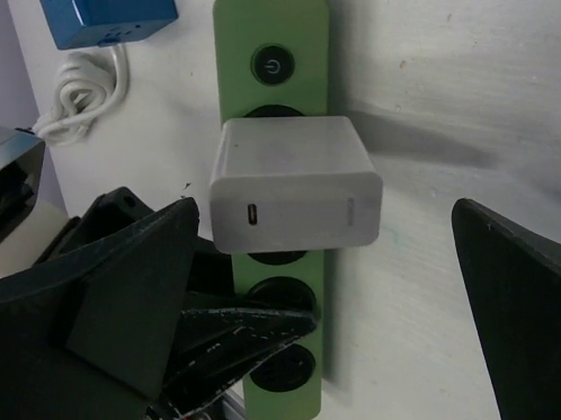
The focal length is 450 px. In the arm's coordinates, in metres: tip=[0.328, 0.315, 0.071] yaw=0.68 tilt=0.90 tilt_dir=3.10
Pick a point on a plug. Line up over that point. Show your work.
Plug: at (295, 184)
Where the gripper would land: (324, 210)
Error right in the image ≈ -0.001 m
Error up in the image ≈ 0.013 m
Image right, in the arm's axes = (cos(yaw), sin(yaw)) = (cos(0.68), sin(0.68)) = (0.778, 0.629)
Image up, in the arm's axes = (-sin(yaw), cos(yaw)) = (-0.629, 0.778)
Move = error right × image right + error up × image up = -0.001 × (0.778, 0.629) + 0.013 × (-0.629, 0.778) = (-0.009, 0.009) m
Target = tip + move = (0.328, 0.315) + (-0.009, 0.009) = (0.319, 0.324) m
Distance to move = √((-0.009)² + 0.009²) = 0.013 m
Lined up before moving (within 0.02 m)? 0.013 < 0.02, so yes
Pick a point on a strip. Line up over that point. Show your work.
Strip: at (276, 26)
Where the gripper would land: (324, 210)
Error right in the image ≈ -0.044 m
Error up in the image ≈ 0.057 m
Image right, in the arm's axes = (cos(yaw), sin(yaw)) = (cos(0.68), sin(0.68)) = (0.778, 0.629)
Image up, in the arm's axes = (-sin(yaw), cos(yaw)) = (-0.629, 0.778)
Move = error right × image right + error up × image up = -0.044 × (0.778, 0.629) + 0.057 × (-0.629, 0.778) = (-0.070, 0.017) m
Target = tip + move = (0.328, 0.315) + (-0.070, 0.017) = (0.258, 0.332) m
Distance to move = √((-0.070)² + 0.017²) = 0.072 m
Lined up before moving (within 0.02 m)? 0.072 ≥ 0.02, so no
